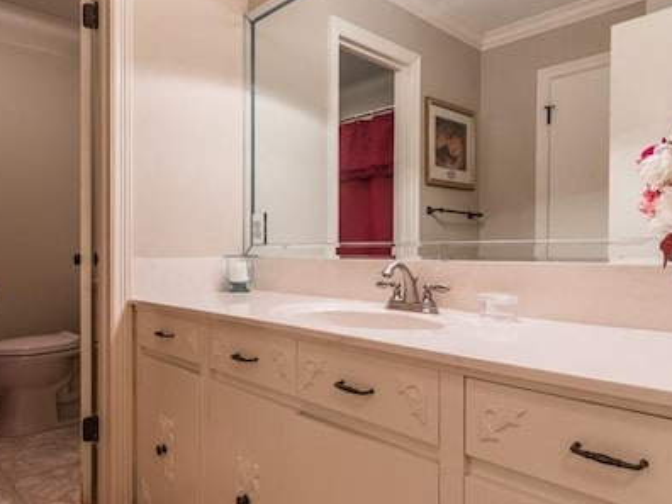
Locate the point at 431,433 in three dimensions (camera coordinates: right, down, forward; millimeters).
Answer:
(155, 301, 793)

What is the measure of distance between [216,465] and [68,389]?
1806mm

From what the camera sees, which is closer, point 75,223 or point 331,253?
point 331,253

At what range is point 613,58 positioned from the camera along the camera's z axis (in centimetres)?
119

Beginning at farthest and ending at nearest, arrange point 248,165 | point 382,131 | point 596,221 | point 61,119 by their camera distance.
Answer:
1. point 61,119
2. point 248,165
3. point 382,131
4. point 596,221

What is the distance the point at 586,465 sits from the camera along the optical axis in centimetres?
65

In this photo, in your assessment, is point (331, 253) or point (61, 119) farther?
point (61, 119)

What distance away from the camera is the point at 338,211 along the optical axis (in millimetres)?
1784

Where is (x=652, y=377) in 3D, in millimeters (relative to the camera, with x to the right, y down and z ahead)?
(399, 162, 644)

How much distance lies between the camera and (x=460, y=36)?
1.48m

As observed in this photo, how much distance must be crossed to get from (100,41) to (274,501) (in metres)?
1.57

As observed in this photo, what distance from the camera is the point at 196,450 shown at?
4.24ft

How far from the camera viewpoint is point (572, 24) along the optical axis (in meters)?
1.26

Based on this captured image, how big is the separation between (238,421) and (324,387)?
332 mm

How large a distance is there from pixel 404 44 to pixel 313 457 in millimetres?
1303

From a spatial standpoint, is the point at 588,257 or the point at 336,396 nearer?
the point at 336,396

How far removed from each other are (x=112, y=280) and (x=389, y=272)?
3.07ft

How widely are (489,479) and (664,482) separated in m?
0.22

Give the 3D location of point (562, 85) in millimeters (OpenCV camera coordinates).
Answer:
(557, -413, 1265)

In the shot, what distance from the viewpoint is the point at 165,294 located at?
1.68 metres

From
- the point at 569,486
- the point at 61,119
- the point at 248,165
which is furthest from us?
the point at 61,119

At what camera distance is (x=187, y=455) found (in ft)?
4.34

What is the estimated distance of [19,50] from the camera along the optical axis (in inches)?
105
